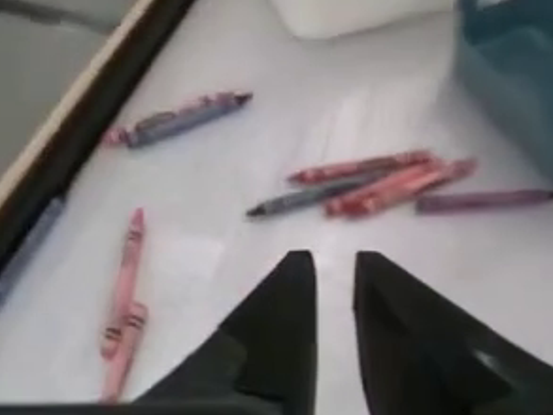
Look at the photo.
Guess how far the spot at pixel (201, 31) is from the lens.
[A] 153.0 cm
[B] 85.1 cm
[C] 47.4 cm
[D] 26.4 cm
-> [C]
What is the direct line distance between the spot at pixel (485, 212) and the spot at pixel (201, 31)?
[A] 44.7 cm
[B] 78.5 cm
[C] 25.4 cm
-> [C]
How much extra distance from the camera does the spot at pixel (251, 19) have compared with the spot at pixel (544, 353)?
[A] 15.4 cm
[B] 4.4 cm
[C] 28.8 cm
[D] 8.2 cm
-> [A]
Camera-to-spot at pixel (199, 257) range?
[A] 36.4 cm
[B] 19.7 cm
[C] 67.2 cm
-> [A]
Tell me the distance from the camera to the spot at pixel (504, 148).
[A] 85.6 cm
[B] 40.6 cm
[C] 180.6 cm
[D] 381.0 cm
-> [B]
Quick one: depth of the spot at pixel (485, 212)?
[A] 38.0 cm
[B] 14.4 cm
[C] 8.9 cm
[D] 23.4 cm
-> [A]
